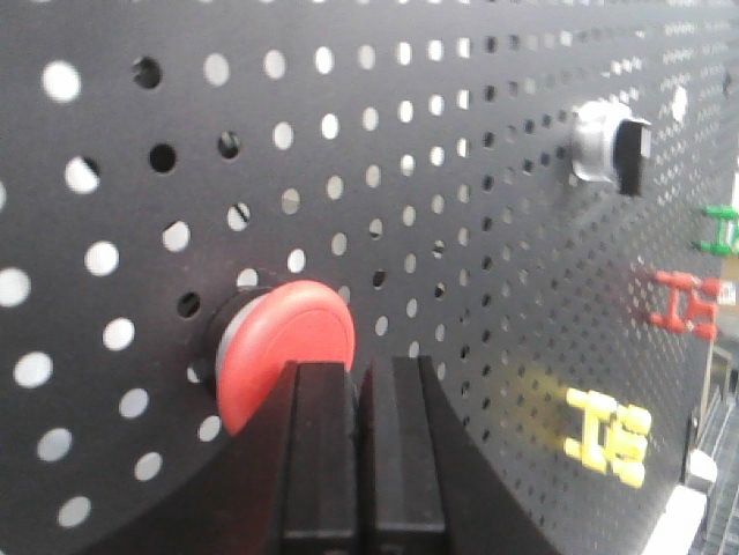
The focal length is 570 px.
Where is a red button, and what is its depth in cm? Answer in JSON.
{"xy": [283, 341], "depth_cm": 12.1}
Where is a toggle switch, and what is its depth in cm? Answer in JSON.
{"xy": [611, 143], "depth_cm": 25.4}
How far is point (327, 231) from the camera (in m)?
0.154
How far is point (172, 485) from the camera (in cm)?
13.6
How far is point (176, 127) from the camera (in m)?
0.119
